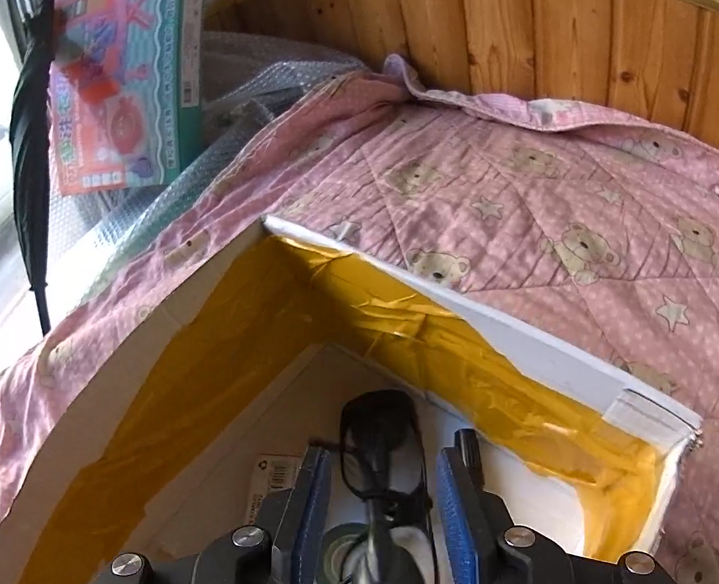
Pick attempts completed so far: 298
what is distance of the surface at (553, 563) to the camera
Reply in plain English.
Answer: From the viewpoint of this photo, the surface at (553, 563) is 5.8 centimetres away.
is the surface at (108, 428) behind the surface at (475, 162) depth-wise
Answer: No.
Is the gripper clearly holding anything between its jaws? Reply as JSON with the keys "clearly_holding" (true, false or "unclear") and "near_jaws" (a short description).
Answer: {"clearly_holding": "unclear", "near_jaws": "a dark object with a rounded, glossy end"}
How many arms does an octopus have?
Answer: An octopus has eight arms.
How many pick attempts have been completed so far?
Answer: 298 pick attempts
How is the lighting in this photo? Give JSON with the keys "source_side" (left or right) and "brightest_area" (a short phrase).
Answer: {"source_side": "left", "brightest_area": "the left edge of the photo"}
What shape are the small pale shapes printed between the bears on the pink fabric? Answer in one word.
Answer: Star
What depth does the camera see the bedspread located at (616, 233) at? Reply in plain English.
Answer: The camera sees the bedspread located at (616, 233) at a depth of 29.9 centimetres.
